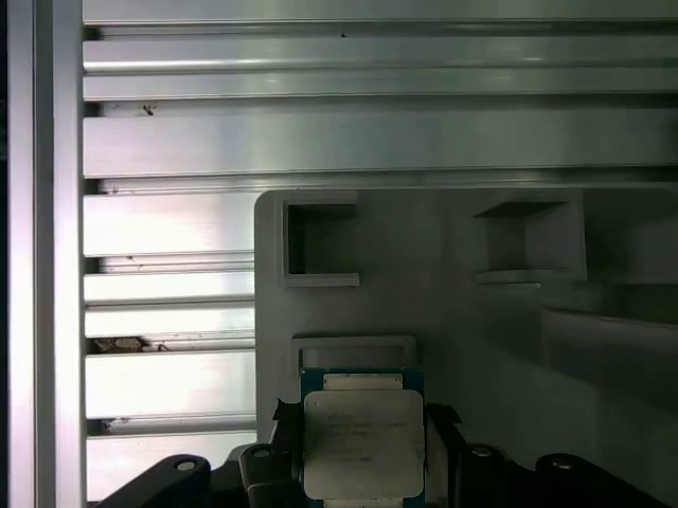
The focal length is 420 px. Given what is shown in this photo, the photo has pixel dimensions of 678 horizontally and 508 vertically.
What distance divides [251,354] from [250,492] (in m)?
0.115

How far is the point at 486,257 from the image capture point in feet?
0.678

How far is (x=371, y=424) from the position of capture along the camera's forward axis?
149mm

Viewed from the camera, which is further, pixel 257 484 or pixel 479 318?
pixel 479 318

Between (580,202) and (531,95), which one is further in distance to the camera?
(531,95)

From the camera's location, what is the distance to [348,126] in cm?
21.5

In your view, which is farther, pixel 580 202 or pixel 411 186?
pixel 411 186

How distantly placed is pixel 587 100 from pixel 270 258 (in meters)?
0.187

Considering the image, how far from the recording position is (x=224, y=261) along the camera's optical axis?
210mm

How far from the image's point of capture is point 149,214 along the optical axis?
0.686 ft

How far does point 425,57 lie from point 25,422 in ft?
0.887

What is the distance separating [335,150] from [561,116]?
0.121m

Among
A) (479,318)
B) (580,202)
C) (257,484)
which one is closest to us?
(257,484)

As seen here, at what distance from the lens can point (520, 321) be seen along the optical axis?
0.207 meters

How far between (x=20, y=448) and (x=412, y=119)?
25.2 centimetres

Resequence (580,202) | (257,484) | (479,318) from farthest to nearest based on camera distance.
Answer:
(479,318), (580,202), (257,484)

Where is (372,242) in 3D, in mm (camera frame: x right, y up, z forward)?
(17, 8, 206)

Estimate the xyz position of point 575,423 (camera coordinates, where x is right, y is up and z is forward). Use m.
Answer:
(0.119, -0.082, 0.206)

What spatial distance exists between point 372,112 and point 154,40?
0.389 ft

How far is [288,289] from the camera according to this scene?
20.4 centimetres

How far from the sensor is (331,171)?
0.702 feet

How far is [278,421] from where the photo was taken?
14.0cm

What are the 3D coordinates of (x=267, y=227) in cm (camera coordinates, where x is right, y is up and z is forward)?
(-3.4, 1.6, 20.5)
